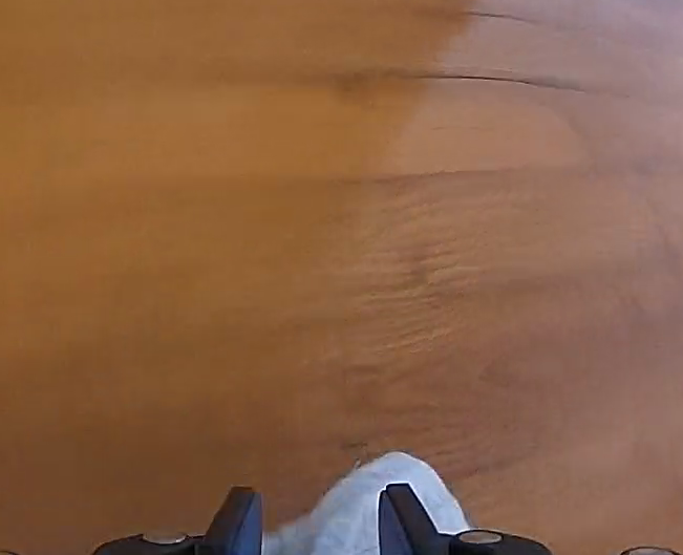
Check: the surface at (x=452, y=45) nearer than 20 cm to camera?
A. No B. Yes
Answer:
A.
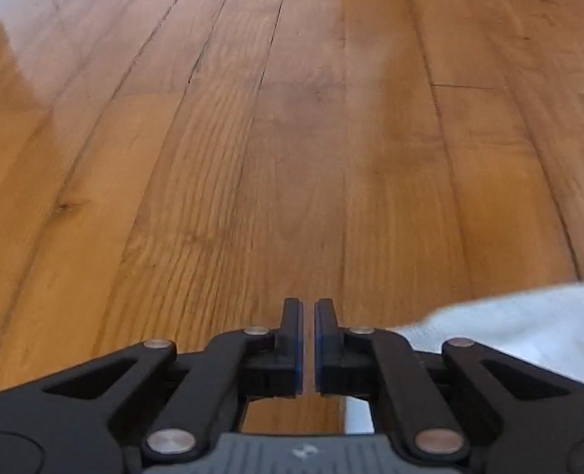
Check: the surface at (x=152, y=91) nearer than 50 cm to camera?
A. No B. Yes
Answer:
B.
